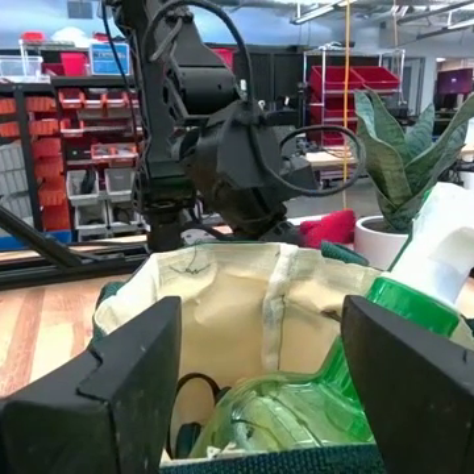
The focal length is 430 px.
Does the hand's line of travel pass the white nozzle at [457, 235] at a distance of 5 cm or less?
no
From the wrist camera, does the white pot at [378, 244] show up left or right of the gripper?
right
How far off is the green spray bottle from the hand's fingertips in cm?
9.9 cm
Find the distance between the white pot and the camera. (Unit: cm)
51.2 cm
